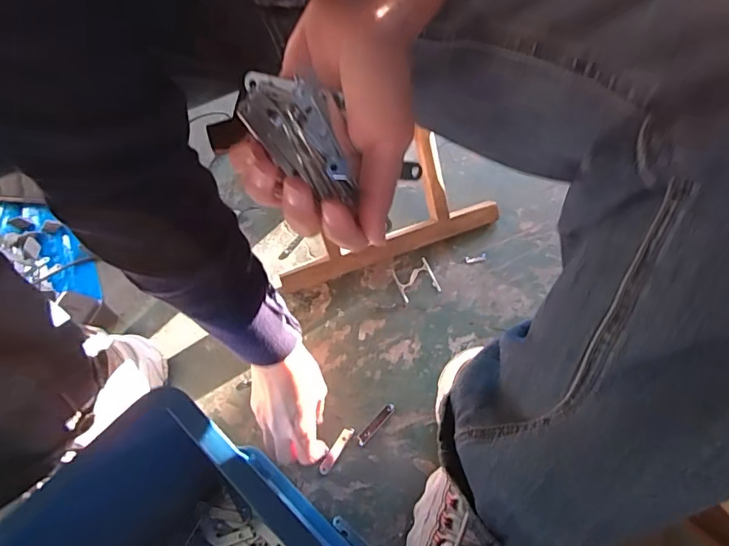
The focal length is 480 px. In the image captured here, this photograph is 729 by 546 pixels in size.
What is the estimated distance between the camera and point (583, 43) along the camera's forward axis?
7.08 inches

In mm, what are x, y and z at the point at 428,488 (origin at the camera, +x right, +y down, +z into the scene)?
(63, 213, 469)

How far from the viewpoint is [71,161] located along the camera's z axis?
23.0 cm

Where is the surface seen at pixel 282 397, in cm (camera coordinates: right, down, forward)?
(-7.1, 10.8, 41.5)

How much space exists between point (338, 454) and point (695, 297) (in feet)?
1.341

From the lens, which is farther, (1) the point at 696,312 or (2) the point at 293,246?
(2) the point at 293,246

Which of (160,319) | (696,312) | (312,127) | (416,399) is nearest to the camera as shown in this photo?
(696,312)

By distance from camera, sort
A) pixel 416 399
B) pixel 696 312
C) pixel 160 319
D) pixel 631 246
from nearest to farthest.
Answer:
pixel 696 312 → pixel 631 246 → pixel 416 399 → pixel 160 319

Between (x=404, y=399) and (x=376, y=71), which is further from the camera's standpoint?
(x=404, y=399)

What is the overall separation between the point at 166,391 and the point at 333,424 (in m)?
0.237

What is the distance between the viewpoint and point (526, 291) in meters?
0.592

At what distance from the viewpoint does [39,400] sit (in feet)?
1.223

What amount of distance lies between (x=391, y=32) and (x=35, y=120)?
164 mm

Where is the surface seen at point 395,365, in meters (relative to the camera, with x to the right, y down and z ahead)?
(0.036, 0.108, 0.555)

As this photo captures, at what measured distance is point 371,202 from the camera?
0.226 m

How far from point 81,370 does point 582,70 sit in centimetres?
42.4

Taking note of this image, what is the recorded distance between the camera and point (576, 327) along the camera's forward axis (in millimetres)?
243

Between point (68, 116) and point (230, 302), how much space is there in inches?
6.28

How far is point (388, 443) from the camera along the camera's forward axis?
51.7cm

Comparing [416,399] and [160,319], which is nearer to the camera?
[416,399]

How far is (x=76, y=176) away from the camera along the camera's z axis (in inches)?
9.26

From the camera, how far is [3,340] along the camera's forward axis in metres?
0.351

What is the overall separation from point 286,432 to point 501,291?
0.318m
